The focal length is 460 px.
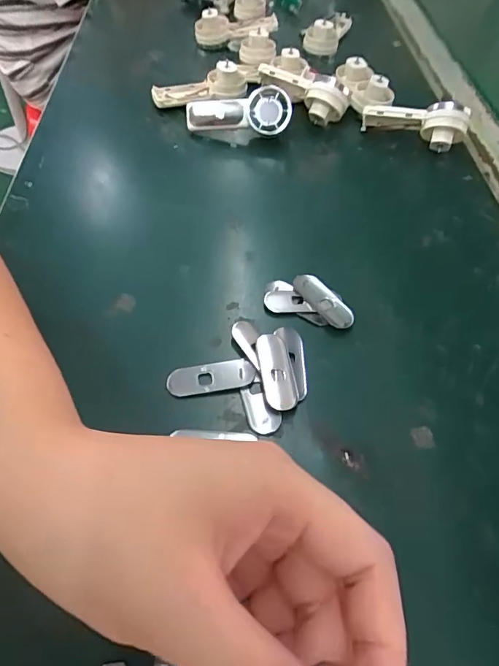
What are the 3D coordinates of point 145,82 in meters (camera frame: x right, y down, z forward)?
(-0.104, -0.251, 0.456)

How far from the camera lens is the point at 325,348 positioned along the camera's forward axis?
287mm

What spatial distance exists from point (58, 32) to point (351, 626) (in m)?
0.957

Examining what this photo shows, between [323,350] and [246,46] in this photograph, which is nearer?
[323,350]

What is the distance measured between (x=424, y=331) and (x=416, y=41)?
1.466 ft

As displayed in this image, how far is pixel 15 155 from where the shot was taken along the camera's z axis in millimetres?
1425

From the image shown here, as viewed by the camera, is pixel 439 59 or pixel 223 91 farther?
pixel 439 59

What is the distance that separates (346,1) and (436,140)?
0.353 m

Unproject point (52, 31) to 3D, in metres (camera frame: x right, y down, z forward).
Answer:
(-0.338, -0.516, 0.780)

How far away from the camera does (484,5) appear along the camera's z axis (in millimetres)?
1172

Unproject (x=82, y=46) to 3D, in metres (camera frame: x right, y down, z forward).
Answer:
(-0.261, -0.447, 0.711)

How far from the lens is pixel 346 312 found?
296mm

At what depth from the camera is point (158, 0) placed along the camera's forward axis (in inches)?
26.15

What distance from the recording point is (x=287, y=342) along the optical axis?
28.4cm

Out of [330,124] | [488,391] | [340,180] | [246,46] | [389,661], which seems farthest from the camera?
[246,46]

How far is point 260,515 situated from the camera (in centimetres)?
12.5

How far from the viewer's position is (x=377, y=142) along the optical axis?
16.91 inches

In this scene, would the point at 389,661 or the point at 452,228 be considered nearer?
the point at 389,661

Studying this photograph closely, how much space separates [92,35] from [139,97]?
366 millimetres

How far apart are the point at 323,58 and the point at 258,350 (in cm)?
42.0

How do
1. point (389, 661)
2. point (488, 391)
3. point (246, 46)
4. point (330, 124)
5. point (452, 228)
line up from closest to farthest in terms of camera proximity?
point (389, 661)
point (488, 391)
point (452, 228)
point (330, 124)
point (246, 46)

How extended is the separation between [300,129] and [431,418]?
1.016ft

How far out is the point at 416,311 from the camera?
30.9cm
